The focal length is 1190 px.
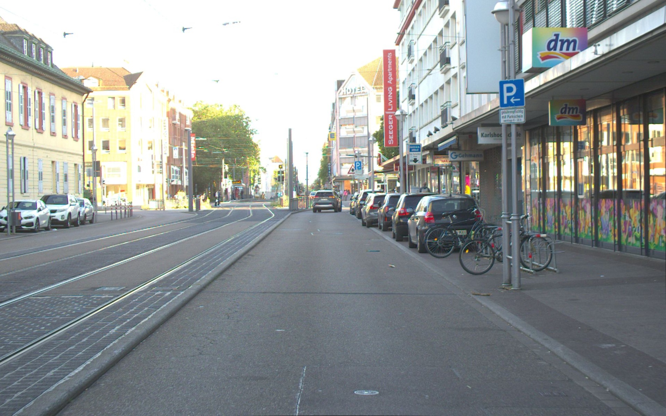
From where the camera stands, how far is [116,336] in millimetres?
12018

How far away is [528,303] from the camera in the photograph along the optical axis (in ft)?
53.8

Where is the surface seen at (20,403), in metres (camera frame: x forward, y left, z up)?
(8.27, 2.16, -1.38)

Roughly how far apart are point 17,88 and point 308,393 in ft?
188

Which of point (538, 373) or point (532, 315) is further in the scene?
point (532, 315)

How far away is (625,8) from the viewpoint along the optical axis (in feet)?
82.2

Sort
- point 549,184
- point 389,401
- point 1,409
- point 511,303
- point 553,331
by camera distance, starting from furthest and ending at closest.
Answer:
1. point 549,184
2. point 511,303
3. point 553,331
4. point 389,401
5. point 1,409

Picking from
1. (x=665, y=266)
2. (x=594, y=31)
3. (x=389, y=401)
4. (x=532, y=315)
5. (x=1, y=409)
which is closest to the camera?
(x=1, y=409)

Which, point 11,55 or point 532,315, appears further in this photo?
point 11,55

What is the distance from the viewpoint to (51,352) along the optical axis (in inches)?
433

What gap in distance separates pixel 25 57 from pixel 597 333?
55.0m

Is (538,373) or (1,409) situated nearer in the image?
(1,409)

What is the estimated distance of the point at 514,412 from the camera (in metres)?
8.62

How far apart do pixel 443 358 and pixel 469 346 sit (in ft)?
3.16

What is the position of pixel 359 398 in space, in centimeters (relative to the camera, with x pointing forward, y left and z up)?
(904, -22, -147)

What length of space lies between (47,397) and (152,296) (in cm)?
843

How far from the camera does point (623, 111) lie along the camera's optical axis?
25294 mm

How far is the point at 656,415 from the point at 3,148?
55.9 m

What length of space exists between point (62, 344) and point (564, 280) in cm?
1047

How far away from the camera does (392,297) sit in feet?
58.5

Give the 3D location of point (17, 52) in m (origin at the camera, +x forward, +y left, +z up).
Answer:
(61.97, 16.35, 7.83)

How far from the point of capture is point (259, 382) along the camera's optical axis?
32.0ft

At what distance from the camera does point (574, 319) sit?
1440 cm
